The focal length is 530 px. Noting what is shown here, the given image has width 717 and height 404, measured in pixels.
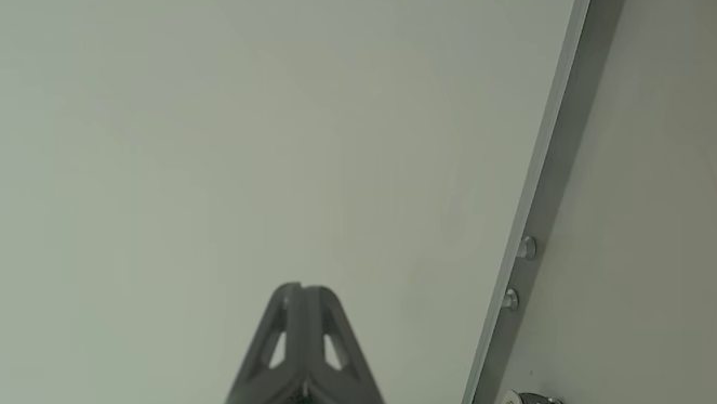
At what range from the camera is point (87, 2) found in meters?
0.554

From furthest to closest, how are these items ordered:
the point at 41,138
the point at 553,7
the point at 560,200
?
the point at 560,200, the point at 553,7, the point at 41,138

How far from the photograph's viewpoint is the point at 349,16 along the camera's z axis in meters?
0.654

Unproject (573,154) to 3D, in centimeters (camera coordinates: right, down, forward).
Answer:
(31.3, -6.8, 84.1)

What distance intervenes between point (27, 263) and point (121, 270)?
0.122 meters

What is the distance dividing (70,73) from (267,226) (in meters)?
0.313

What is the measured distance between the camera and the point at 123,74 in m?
0.597

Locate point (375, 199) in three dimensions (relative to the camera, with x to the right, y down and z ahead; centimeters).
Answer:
(2.4, -0.3, 77.1)

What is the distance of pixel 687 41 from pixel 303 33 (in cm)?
42.8

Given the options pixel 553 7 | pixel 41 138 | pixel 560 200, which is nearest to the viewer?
pixel 41 138

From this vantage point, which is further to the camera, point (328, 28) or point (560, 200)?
point (560, 200)

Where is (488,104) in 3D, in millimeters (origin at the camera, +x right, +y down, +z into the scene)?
(169, -128, 752)

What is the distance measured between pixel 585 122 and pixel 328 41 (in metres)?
0.401

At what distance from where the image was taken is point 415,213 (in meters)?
0.798

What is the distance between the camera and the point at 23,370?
0.721 metres

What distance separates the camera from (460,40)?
27.69 inches

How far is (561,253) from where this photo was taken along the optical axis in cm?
86.3

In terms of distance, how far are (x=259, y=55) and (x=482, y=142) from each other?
1.081ft

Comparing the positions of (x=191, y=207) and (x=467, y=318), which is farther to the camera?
(x=467, y=318)

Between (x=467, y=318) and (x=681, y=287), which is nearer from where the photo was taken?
(x=681, y=287)

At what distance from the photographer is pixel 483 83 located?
736 millimetres

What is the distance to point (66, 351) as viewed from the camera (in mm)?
728

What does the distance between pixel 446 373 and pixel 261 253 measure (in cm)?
43.0
